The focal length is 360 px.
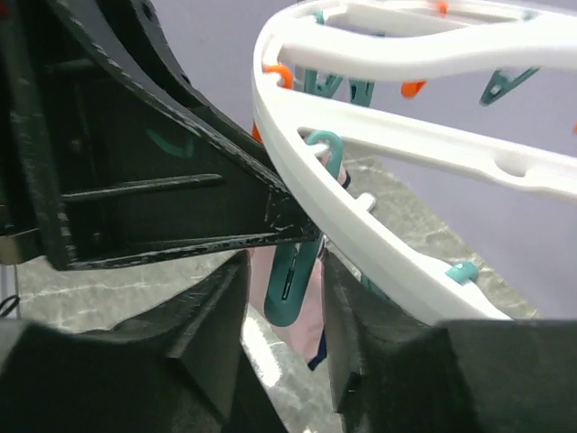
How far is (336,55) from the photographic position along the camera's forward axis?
0.17 meters

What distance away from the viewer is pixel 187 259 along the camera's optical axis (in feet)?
2.03

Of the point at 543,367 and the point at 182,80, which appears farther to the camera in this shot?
the point at 182,80

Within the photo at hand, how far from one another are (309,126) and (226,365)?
0.08 meters

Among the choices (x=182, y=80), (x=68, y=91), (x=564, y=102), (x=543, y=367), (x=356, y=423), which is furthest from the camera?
(x=564, y=102)

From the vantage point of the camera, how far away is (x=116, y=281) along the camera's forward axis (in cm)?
59.2

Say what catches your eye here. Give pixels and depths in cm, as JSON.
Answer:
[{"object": "teal clothespin", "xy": [291, 281], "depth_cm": 14.0}]

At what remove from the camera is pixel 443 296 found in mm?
91

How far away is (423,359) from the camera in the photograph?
36 millimetres

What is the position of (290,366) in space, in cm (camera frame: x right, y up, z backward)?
(0.3, -20.9, -50.2)

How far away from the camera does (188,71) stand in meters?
0.61

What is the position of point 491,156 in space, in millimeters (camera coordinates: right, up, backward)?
(71, 21, -122)

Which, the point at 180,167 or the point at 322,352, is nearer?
the point at 180,167

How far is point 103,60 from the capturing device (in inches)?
4.10

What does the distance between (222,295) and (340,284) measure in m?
0.03

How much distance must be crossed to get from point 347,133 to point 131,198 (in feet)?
0.25

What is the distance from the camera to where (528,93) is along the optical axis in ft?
1.56

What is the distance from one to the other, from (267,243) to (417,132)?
6.5 cm
